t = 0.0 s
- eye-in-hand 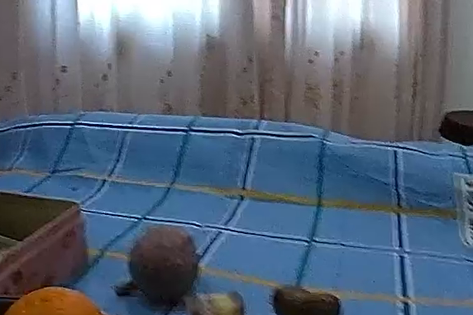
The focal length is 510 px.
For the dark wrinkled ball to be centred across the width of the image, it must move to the right.
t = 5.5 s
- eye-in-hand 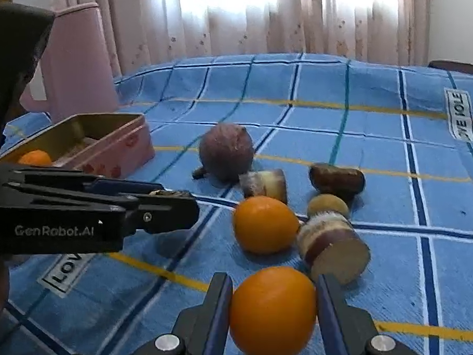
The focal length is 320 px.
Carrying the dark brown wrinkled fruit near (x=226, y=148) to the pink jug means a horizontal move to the left in the frame.
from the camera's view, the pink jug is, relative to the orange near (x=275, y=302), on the left.
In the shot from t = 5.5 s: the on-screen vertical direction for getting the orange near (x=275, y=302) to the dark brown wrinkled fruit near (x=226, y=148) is up
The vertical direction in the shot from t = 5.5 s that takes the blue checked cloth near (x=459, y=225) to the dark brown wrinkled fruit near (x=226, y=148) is up.
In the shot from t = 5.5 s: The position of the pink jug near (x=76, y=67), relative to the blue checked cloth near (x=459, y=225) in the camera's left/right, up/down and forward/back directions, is 0.468 metres left, 0.244 metres up and 0.243 metres forward.
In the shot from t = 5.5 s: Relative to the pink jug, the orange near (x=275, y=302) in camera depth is closer.
